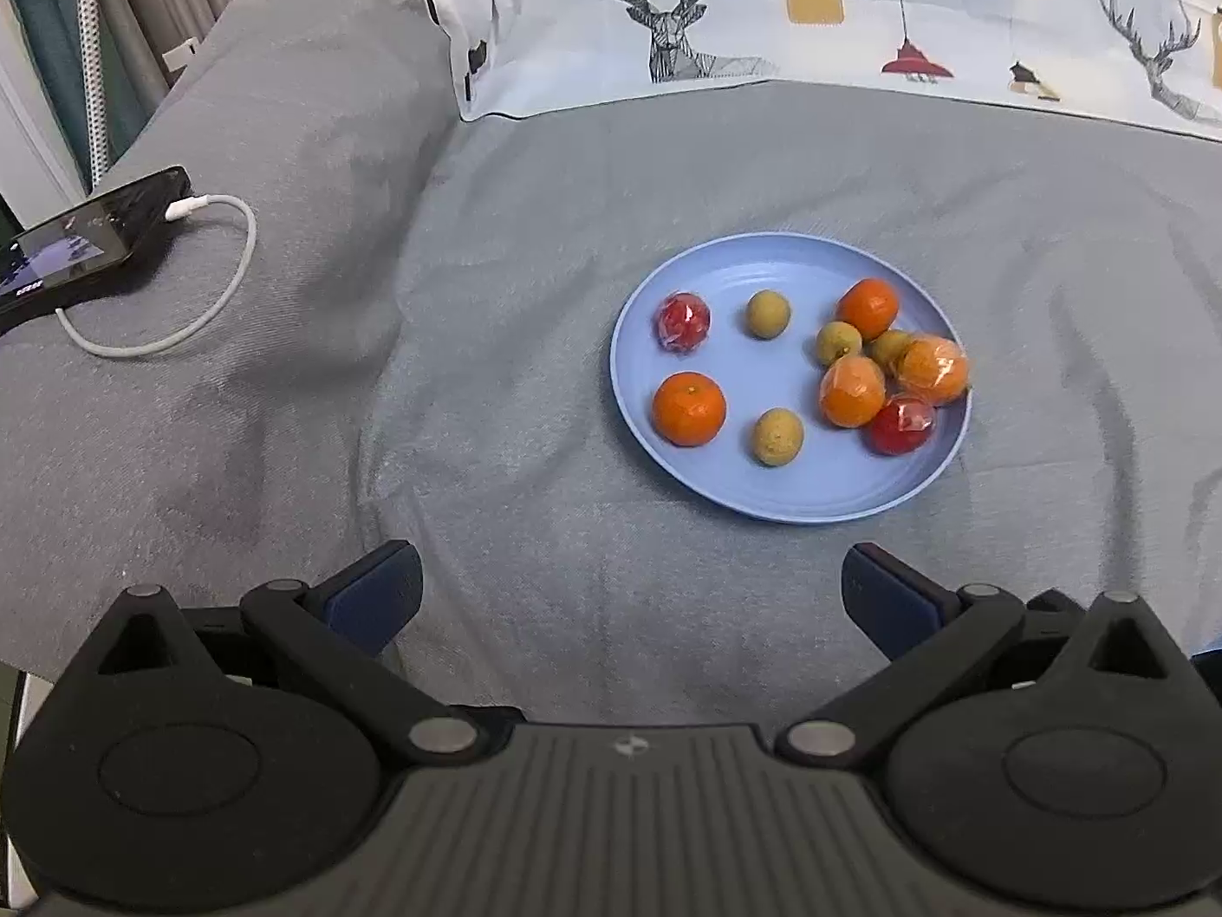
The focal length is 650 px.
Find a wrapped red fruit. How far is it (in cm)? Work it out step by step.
Position in the image: (683, 323)
Edges: (682, 292), (682, 353)
Apparent size = 353 − 292 = 61 px
Physical size ≈ 3.4 cm
Depth = focal length × physical size / apparent size = 650 × 3.4 / 61 = 36.2 cm
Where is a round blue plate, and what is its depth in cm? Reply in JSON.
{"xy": [724, 482], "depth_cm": 32.1}
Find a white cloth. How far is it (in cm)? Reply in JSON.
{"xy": [828, 5], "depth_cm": 57.1}
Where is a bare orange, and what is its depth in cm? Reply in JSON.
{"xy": [690, 408], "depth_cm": 32.2}
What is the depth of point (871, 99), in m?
0.537
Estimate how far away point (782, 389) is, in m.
0.353
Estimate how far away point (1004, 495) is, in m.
0.302
